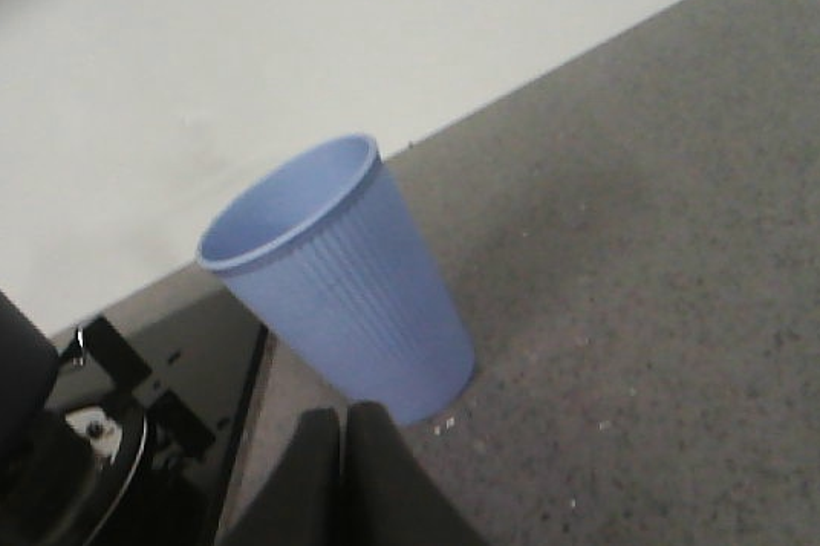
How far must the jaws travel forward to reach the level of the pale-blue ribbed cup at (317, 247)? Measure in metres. about 0.142 metres
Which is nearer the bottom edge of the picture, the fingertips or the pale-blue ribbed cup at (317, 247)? the fingertips
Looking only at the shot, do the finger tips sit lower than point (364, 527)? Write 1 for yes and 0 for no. 0
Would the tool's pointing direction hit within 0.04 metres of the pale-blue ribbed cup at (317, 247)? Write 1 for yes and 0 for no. 1
